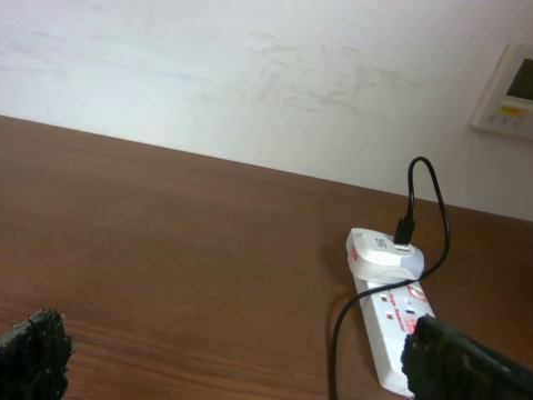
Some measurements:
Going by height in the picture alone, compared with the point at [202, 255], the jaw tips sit lower.
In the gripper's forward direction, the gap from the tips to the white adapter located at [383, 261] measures 22 cm.
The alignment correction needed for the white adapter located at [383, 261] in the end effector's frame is 14 cm to the right and 13 cm down.
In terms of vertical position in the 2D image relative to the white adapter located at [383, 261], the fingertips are further down.
